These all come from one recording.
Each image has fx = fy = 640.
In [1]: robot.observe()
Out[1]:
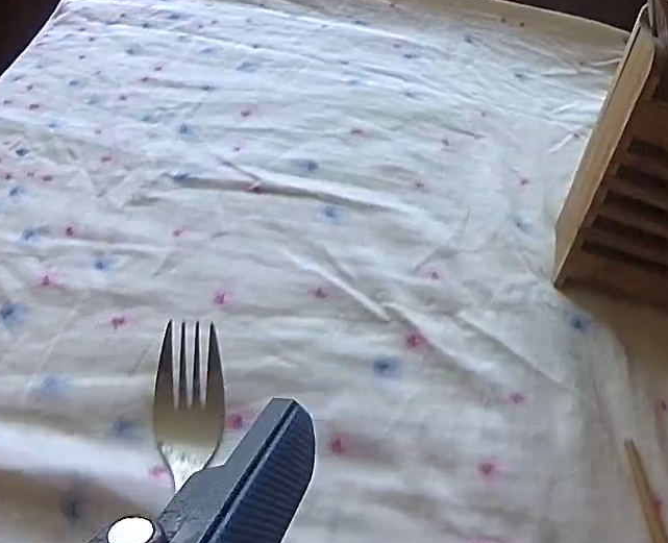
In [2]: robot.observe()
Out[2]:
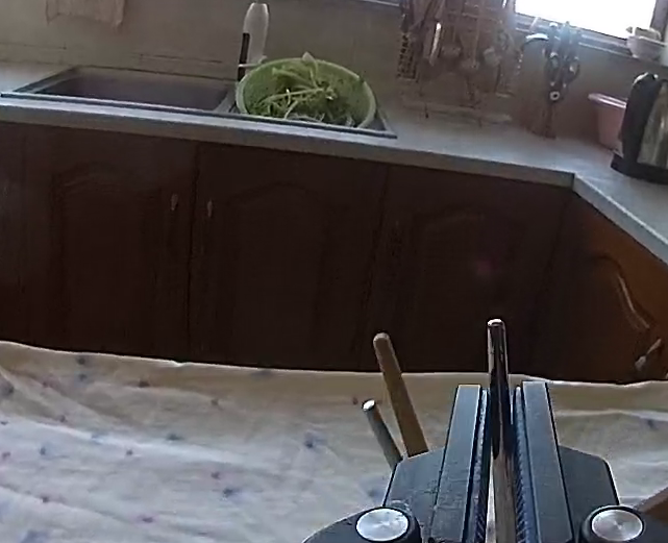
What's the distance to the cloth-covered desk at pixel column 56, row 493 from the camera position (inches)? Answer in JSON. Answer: {"value_in": 14.5}
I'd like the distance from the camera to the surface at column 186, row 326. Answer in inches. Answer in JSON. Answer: {"value_in": 50.1}
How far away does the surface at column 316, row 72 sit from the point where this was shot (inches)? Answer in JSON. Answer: {"value_in": 55.0}
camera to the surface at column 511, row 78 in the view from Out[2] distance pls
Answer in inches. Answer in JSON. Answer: {"value_in": 58.3}
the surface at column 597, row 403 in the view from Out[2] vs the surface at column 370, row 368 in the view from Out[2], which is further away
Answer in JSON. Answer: {"value": "surface at column 370, row 368 in the view from Out[2]"}
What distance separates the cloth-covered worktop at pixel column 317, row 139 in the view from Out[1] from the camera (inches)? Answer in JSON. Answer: {"value_in": 15.3}
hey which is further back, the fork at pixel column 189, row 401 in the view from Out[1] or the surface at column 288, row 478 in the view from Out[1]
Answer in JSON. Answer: {"value": "fork at pixel column 189, row 401 in the view from Out[1]"}
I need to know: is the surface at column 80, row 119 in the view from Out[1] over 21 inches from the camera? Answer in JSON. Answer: {"value": false}
